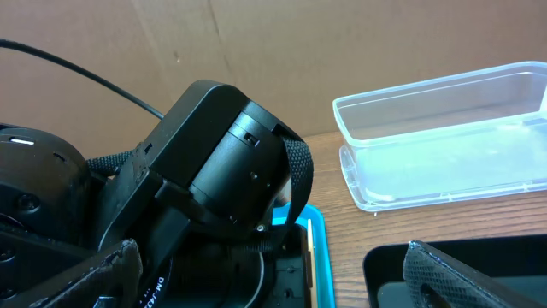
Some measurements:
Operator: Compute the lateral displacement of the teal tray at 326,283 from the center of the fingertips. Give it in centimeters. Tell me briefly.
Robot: Roughly 5.3 centimetres right.
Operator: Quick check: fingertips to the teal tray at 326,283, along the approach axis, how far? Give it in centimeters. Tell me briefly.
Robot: 12.3 centimetres more.
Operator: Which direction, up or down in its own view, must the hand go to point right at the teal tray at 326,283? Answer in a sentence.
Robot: Shift down.
